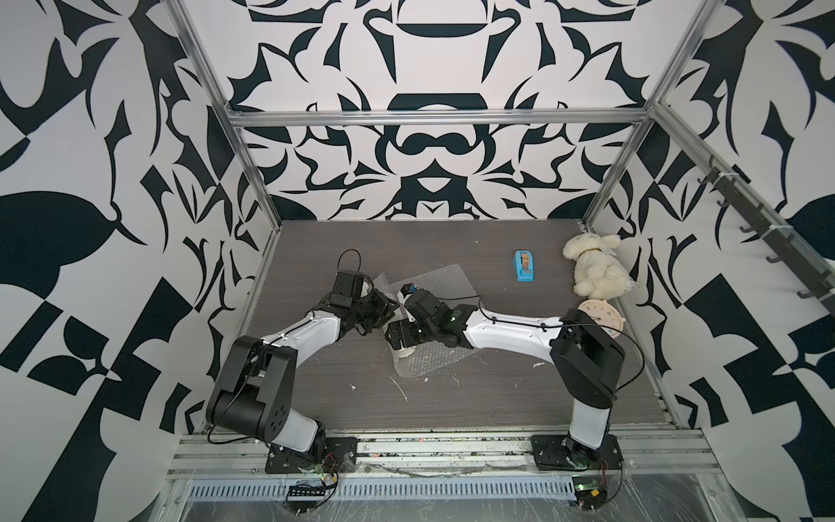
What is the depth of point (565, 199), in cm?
120.0
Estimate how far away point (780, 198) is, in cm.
61.3
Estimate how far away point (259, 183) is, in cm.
110.6
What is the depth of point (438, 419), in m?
0.81
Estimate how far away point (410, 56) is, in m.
0.83
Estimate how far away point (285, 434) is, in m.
0.54
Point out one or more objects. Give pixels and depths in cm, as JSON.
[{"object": "blue tape dispenser", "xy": [524, 259], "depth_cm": 106.4}, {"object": "white plush teddy bear", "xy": [601, 273], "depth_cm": 95.6}]
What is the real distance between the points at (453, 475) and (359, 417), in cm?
25.6
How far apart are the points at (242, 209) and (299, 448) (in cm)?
75.5
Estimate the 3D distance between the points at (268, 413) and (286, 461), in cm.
40.5
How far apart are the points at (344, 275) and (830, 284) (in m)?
0.84
